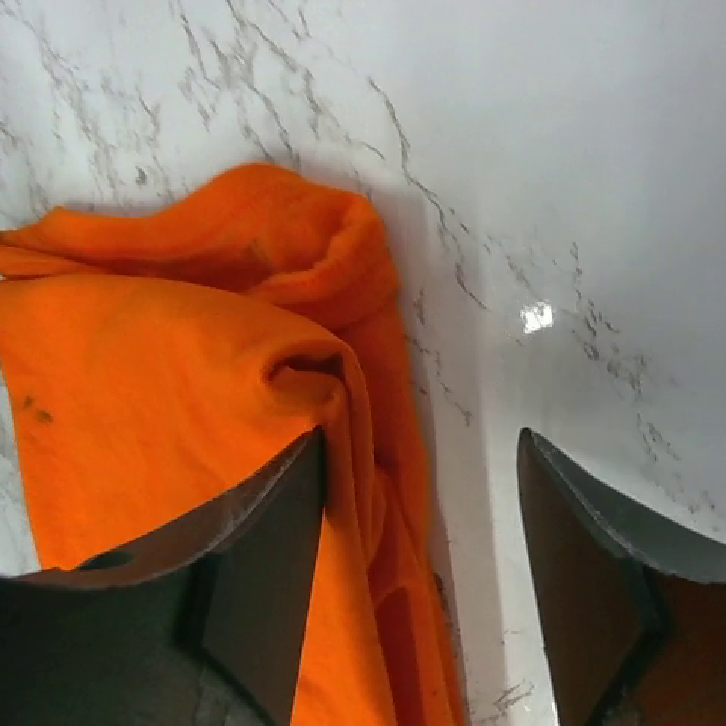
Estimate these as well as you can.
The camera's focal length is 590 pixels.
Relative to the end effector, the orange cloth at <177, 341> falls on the left.
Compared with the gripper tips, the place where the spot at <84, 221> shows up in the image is higher.
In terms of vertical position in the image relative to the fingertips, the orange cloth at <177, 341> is further up.
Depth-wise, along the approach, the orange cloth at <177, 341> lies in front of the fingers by 4 centimeters.
